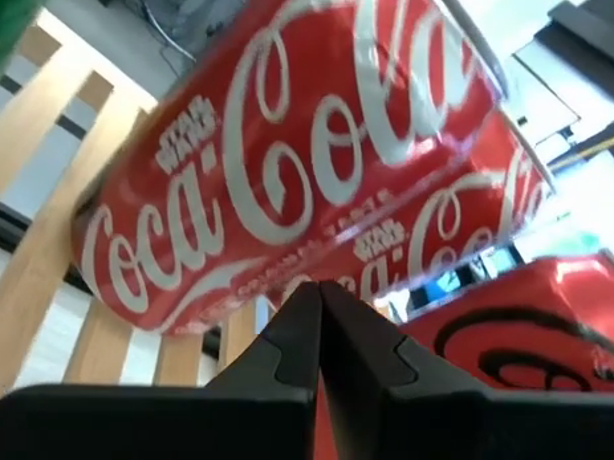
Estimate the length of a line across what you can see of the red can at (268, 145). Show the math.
True size ≈ 5.8 cm
Edges: (211, 51), (332, 248)
Apparent size = √((332 − 211)² + (248 − 51)²) = 231 px
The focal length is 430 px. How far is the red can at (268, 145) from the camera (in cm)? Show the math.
Distance = focal length × true size / apparent size = 430 × 5.8 / 231 = 10.8 cm
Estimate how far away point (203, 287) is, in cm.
12.7
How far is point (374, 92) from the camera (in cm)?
9.0
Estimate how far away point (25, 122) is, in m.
0.157
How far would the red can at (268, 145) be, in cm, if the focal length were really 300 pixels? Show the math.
Distance = focal length × true size / apparent size = 300 × 5.8 / 231 = 7.5 cm
